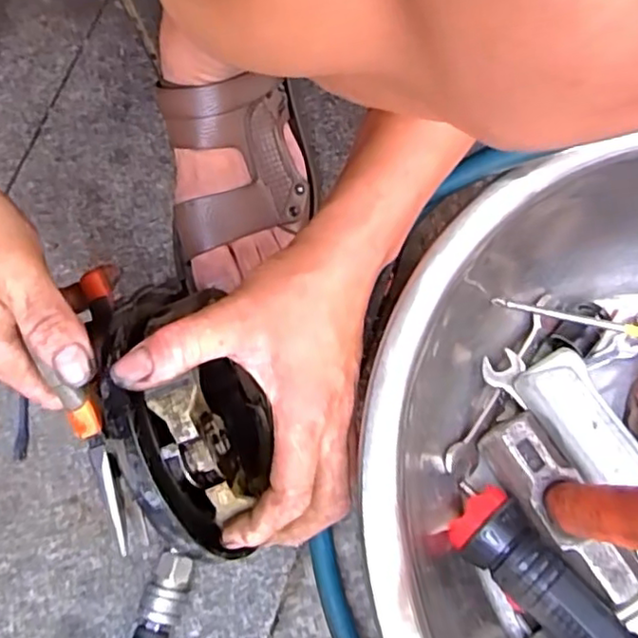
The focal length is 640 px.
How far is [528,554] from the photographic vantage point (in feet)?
1.276

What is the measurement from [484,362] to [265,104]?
0.235 meters

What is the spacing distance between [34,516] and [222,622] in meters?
0.142

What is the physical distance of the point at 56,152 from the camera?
505 millimetres

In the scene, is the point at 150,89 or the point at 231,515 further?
the point at 150,89

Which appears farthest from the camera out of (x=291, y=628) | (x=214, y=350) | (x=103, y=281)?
(x=291, y=628)

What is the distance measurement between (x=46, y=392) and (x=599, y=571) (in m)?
0.326

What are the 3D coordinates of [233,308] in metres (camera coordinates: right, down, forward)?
(-0.040, -0.006, 0.302)

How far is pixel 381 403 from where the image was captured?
0.327 meters

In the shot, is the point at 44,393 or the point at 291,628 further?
the point at 291,628

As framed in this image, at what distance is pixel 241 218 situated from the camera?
44.0 cm

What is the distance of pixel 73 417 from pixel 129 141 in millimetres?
262

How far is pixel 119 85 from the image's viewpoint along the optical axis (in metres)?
0.513

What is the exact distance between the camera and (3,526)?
44.3 centimetres

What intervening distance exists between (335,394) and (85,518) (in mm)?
226

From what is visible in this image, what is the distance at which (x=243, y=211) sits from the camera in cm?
43.9

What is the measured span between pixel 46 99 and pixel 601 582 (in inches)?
20.68

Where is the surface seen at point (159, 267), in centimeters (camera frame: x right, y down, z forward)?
(-11.9, -3.9, 48.4)

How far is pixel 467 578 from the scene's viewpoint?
41.5 cm

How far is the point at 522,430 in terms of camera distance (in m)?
0.405

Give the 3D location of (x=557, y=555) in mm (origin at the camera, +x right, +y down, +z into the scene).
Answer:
(142, 140, 389)

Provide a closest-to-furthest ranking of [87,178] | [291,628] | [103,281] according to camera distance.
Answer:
[103,281] → [291,628] → [87,178]

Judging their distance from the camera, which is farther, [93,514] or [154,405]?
[93,514]
